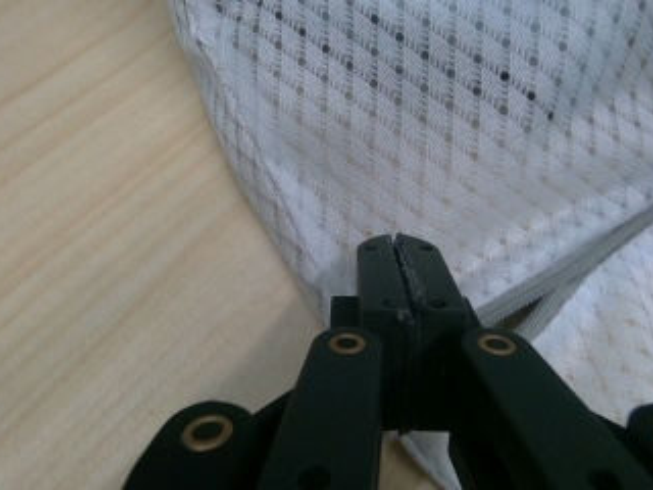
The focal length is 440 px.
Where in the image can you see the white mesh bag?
(535, 123)

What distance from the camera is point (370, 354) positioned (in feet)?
0.221

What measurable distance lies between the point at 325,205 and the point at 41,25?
124 mm

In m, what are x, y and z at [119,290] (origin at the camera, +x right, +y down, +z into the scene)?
(-0.053, 0.012, 0.117)

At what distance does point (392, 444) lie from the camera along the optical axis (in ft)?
0.277

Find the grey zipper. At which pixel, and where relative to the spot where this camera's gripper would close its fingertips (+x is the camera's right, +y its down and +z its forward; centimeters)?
[637, 223], offset (5.8, -1.3, -1.1)

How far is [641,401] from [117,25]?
7.24 inches

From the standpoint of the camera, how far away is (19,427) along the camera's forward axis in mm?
105

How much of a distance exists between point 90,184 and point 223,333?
59 millimetres

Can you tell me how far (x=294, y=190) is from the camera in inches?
4.14

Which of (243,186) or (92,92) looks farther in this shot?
(92,92)

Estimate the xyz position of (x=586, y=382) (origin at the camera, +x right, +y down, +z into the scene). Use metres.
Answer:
(0.054, 0.029, 0.089)

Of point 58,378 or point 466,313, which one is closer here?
point 466,313

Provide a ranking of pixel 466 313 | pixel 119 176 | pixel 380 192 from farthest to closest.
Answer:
pixel 119 176
pixel 380 192
pixel 466 313

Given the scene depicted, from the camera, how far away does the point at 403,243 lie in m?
0.093

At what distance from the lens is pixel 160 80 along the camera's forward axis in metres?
0.143

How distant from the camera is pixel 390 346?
75mm

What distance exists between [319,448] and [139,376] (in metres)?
0.072

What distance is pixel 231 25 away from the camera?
11.0 centimetres
